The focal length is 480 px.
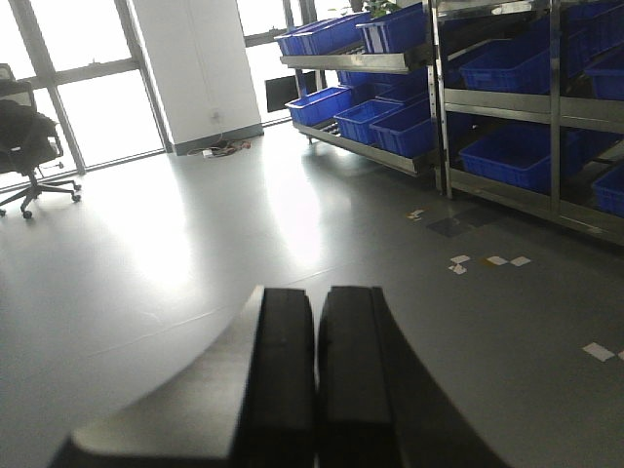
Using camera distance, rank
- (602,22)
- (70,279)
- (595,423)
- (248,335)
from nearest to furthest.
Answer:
(248,335) → (595,423) → (602,22) → (70,279)

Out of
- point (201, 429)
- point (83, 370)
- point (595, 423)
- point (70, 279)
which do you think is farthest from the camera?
point (70, 279)

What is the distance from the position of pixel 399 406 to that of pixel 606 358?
153.9cm

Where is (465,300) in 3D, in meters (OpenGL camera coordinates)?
(0.562, -0.303, -1.683)

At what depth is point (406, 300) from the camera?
5.737 feet

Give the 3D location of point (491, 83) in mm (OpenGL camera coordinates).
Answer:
(762, 528, -1964)

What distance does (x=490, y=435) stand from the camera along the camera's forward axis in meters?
1.182

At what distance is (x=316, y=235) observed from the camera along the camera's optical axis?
7.873ft

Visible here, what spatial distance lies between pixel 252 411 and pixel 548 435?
4.328 feet

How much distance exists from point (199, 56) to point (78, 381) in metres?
3.581

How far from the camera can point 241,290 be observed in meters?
2.041

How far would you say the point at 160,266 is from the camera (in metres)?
2.407

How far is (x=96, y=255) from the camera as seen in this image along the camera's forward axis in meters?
2.710

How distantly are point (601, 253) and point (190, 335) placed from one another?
154.6cm

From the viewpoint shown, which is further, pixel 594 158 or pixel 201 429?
pixel 594 158

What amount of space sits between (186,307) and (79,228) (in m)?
1.604

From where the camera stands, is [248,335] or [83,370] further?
[83,370]

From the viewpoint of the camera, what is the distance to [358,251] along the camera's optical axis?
7.116 feet

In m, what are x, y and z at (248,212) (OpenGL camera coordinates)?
(-0.333, 0.009, -2.903)

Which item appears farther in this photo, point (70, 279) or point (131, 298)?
point (70, 279)

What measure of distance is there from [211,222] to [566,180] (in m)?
1.842

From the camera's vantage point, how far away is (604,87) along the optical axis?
1543 millimetres

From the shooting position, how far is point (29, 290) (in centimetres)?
243.8
